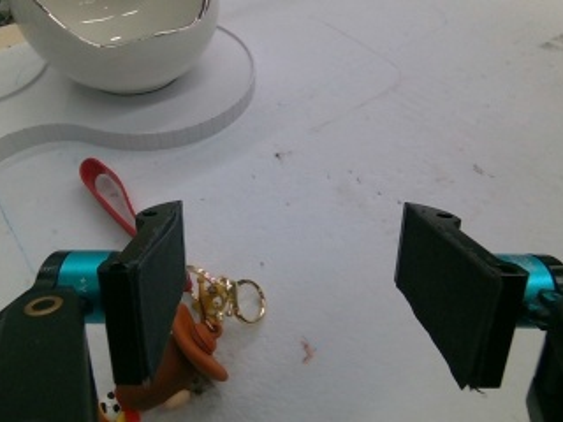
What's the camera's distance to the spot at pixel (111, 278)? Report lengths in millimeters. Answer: 68 mm
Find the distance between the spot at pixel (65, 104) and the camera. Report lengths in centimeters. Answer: 26.4 cm
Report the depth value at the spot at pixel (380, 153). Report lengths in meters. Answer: 0.286 m
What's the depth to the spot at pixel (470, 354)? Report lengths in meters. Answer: 0.077 m
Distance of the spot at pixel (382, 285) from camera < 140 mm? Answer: No
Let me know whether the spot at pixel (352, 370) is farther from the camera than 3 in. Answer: Yes
